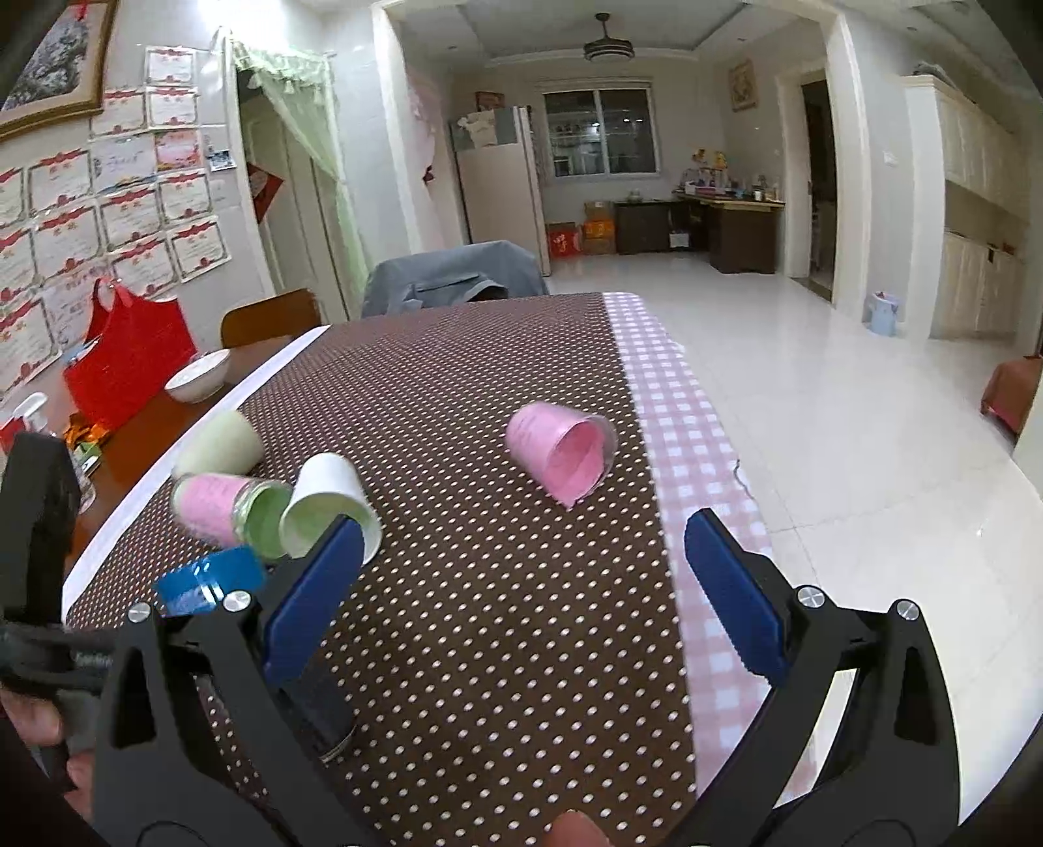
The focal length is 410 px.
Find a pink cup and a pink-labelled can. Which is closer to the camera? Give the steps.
Pink cup: pixel (566, 448), depth ≈ 29.7 cm
Pink-labelled can: pixel (222, 510), depth ≈ 25.0 cm
Compare the depths: 25.0 < 29.7
Closer to the camera: pink-labelled can
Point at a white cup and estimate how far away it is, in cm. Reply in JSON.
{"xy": [327, 489], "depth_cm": 25.9}
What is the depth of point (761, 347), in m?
2.088
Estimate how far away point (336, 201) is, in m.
2.094
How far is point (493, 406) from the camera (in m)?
0.447
